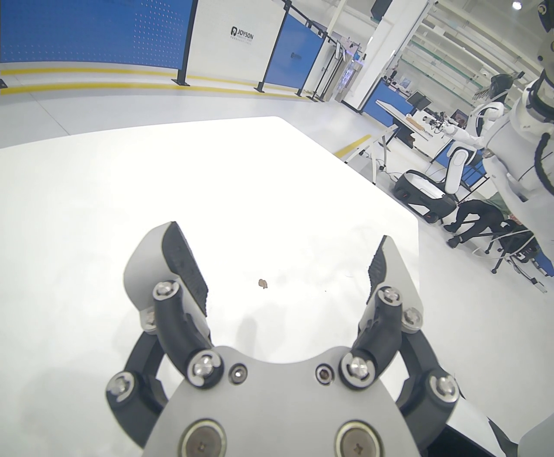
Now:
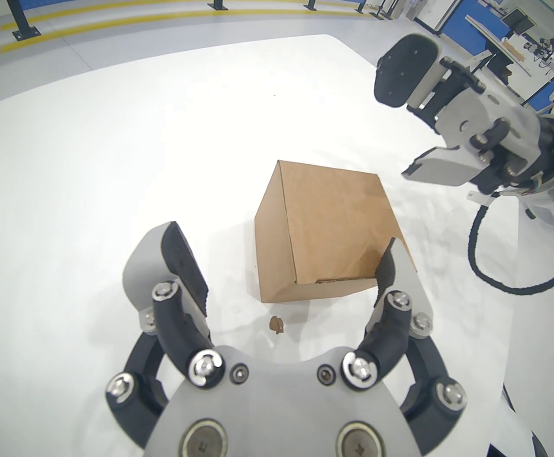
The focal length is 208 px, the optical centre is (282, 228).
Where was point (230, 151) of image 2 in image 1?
[219, 187]
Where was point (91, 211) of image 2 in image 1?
[134, 216]
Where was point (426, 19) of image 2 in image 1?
[350, 101]
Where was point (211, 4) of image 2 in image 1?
[175, 80]
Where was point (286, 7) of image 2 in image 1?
[239, 89]
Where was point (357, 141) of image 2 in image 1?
[300, 185]
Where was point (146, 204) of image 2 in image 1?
[170, 214]
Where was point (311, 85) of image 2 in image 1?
[267, 150]
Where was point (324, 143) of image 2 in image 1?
[279, 185]
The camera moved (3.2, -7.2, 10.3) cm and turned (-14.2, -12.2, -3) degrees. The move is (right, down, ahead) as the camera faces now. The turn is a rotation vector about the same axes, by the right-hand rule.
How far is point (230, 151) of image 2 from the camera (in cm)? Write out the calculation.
Same point in image 1: (219, 187)
Lens distortion: small
Corrected for the turn = (219, 187) rotated by (14.2, 12.2, 3) degrees = (266, 130)
Shift in x = 266 - 230 = 36 px
Pixels from centre = 266 - 282 = -16 px
Depth = (focal length * move right - pixels from centre * move ahead) / shift = (208 * 3.2 - (-16) * 10.3) / 36 = (665.6 - (-164.8)) / 36 = 830.4 / 36 = 23.1 cm
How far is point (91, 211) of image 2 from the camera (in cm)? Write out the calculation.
Same point in image 1: (134, 216)
Lens distortion: too large to triangulate
Depth by eye ≈ 15.9 cm
